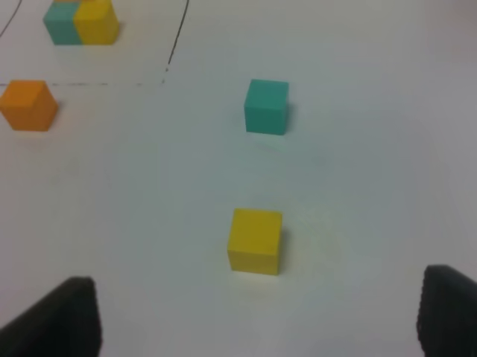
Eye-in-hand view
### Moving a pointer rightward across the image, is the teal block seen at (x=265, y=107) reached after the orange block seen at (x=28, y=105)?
Yes.

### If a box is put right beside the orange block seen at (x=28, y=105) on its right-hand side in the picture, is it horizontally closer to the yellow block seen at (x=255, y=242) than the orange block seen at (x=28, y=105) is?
Yes.

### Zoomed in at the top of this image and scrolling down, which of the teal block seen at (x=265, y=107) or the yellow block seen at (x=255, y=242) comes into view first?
The teal block.

